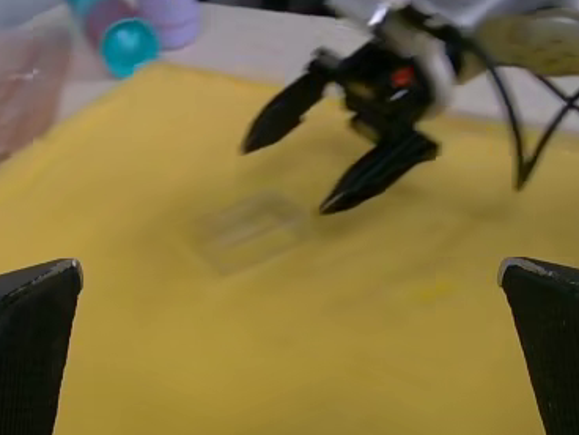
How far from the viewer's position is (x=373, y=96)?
382mm

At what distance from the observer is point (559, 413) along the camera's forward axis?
8.8 centimetres

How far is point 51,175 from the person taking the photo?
1.491 feet

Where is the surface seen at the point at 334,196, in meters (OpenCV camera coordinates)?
(0.026, -0.012, 0.364)

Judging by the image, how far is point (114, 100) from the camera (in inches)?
21.99

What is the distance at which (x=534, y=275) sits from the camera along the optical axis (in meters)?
0.096

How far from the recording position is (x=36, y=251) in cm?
38.4

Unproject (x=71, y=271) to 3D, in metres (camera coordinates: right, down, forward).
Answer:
(-0.034, 0.008, 0.093)

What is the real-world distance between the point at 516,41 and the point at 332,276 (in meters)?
0.181

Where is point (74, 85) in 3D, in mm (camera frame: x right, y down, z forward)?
(-216, -132, 612)

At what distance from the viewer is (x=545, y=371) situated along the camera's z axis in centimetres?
9.2

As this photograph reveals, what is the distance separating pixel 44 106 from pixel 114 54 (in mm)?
105

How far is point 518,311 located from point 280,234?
0.300 metres

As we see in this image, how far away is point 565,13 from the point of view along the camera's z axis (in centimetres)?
37.0

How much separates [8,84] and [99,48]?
10.1 cm

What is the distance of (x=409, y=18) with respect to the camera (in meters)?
0.341

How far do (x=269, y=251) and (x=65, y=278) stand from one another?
29.6cm
